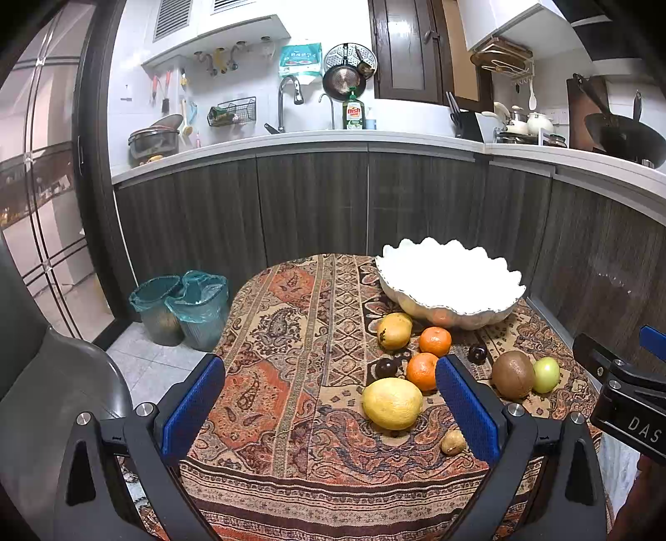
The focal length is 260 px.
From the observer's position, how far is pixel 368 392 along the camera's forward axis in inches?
9.30

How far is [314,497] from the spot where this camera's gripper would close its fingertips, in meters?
0.156

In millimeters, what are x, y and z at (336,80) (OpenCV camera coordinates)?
(37, -1065, 1041)

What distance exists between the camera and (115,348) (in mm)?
962

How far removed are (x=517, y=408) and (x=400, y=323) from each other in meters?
0.289

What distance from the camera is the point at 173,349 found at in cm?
101.2

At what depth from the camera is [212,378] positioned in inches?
3.62

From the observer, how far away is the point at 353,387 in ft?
0.925

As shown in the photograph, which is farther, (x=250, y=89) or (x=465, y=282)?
(x=250, y=89)

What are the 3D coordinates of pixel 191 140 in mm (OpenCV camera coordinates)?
(-839, -860, 1208)

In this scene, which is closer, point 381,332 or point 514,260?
point 381,332

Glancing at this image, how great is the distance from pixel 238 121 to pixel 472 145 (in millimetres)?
1203

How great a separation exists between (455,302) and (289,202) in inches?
26.79

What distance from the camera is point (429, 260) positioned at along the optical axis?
1.725ft

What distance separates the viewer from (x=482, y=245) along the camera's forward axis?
83.5cm

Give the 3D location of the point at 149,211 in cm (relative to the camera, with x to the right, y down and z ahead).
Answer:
(-84.1, -33.3, 94.2)

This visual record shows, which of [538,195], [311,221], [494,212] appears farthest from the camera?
[311,221]

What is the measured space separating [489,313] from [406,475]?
0.236 meters

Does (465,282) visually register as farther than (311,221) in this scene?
No

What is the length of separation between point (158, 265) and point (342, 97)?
4.199ft

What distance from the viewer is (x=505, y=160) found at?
600 mm

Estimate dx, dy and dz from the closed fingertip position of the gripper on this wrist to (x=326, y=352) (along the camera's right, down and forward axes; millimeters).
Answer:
(-4, 59, 206)

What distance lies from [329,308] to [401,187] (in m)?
0.598

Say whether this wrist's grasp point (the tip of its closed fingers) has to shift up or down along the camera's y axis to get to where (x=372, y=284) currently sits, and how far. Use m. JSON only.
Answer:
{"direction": "up", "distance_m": 0.030}

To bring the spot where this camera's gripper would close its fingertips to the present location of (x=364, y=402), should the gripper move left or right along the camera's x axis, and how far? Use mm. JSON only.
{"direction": "right", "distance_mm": 35}

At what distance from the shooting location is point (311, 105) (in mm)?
1137

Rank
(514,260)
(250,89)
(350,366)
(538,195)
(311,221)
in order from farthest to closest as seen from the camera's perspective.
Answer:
(250,89) > (311,221) > (514,260) > (538,195) > (350,366)
